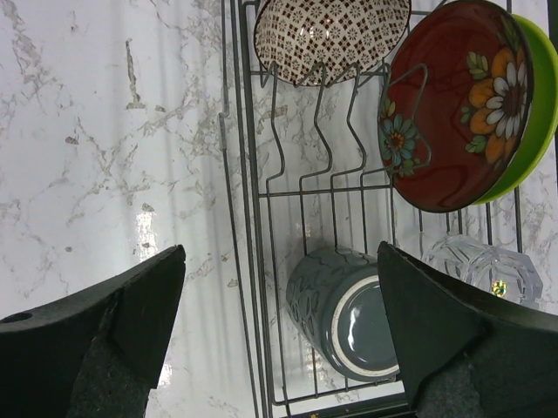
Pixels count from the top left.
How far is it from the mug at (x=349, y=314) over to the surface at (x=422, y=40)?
22.9 cm.
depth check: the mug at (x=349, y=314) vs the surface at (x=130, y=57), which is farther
The surface at (x=130, y=57).
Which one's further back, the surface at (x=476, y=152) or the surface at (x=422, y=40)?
The surface at (x=422, y=40).
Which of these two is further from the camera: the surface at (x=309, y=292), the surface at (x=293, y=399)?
The surface at (x=293, y=399).
